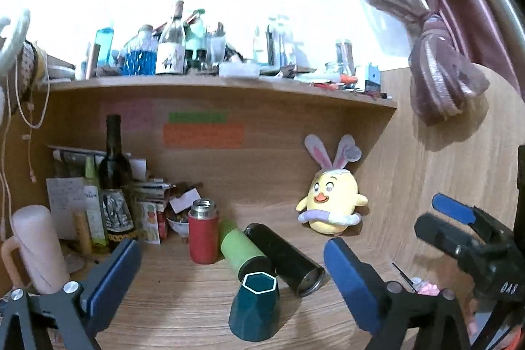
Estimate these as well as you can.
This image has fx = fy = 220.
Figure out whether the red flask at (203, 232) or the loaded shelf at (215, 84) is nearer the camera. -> loaded shelf
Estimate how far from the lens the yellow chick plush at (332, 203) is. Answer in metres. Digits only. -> 0.523
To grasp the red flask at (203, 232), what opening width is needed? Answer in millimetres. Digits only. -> 59
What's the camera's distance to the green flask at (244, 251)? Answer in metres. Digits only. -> 0.390
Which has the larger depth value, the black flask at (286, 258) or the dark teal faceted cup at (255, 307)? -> black flask
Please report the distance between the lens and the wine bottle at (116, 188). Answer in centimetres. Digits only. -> 37.6
